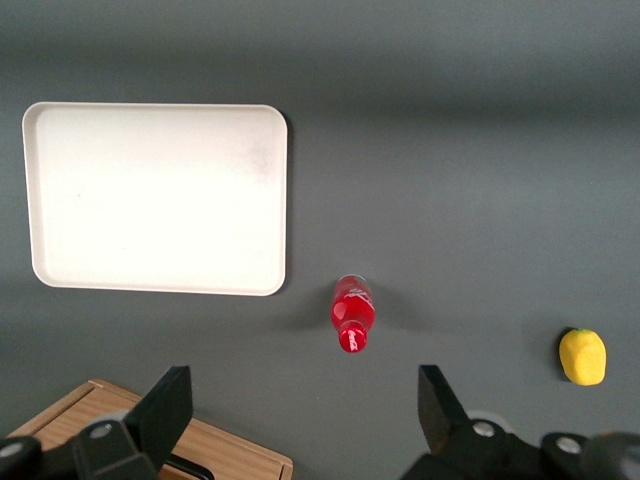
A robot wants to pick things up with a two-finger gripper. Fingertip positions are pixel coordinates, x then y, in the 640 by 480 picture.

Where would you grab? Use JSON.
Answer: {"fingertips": [[320, 344], [379, 306]]}

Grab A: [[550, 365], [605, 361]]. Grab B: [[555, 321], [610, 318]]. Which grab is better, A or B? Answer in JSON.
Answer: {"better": "A", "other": "misses"}

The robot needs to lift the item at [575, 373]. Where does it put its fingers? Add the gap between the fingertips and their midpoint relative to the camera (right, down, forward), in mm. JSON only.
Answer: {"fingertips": [[551, 338], [606, 347]], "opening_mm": 79, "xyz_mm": [363, 147, 544]}

